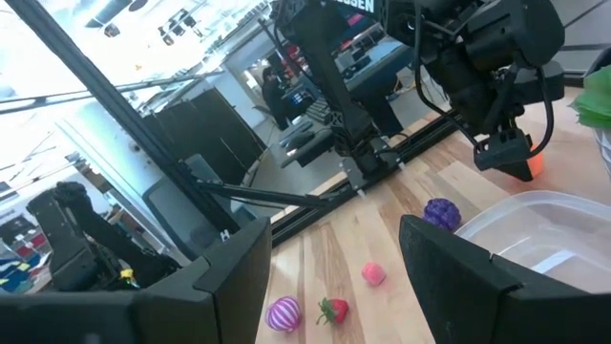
Swinging the camera left or right would put the purple berry @ (x=442, y=213) farther from the centre of view. Which is it? Format: JSON

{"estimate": "left"}

Looking from the bottom of the picture upward, is the purple berry @ (x=442, y=213) seen earlier than the red strawberry @ (x=334, y=307)? Format: JSON

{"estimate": "no"}

Which side of the purple berry @ (x=442, y=213), left or right, should a spoon go if it must sit between the purple berry @ (x=442, y=213) and the red strawberry @ (x=334, y=307) in the picture? Format: JSON

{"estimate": "left"}

